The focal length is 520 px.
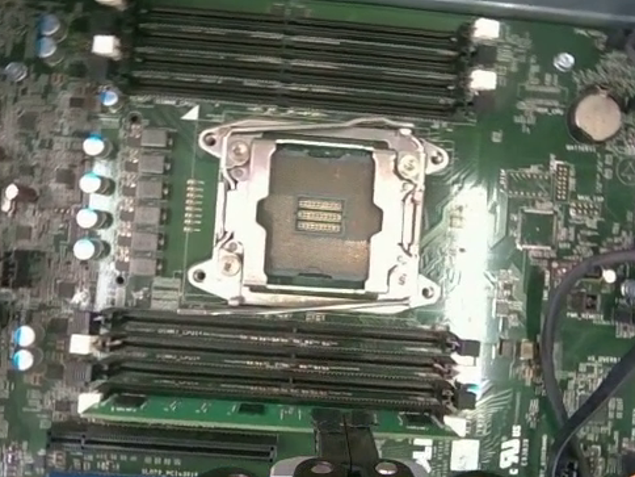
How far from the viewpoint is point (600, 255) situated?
0.197 m

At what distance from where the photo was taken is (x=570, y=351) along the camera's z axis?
0.717ft

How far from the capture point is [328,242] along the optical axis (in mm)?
213

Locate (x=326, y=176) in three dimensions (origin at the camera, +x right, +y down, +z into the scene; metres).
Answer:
(0.004, -0.026, 0.214)

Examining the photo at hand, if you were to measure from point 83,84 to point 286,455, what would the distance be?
0.576ft

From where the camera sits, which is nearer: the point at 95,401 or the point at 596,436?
the point at 95,401

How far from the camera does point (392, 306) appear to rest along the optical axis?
8.46 inches

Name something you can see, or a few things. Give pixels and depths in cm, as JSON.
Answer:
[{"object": "square metal socket", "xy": [315, 212], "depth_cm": 21.4}, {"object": "white clips", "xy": [457, 423], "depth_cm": 19.7}, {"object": "green motherboard", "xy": [529, 179], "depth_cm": 22.0}, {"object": "ram", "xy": [253, 413], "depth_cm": 19.6}]

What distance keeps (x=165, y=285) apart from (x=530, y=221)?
156mm

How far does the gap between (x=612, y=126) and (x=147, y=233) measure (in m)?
0.198

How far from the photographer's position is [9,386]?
0.211 m

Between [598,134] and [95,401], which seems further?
[598,134]

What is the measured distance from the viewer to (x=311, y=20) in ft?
0.702

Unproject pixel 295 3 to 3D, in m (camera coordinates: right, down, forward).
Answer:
(-0.009, -0.099, 0.216)

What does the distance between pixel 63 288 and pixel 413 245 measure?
0.477 ft

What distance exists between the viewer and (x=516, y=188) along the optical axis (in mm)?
220

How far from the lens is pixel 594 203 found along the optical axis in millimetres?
221
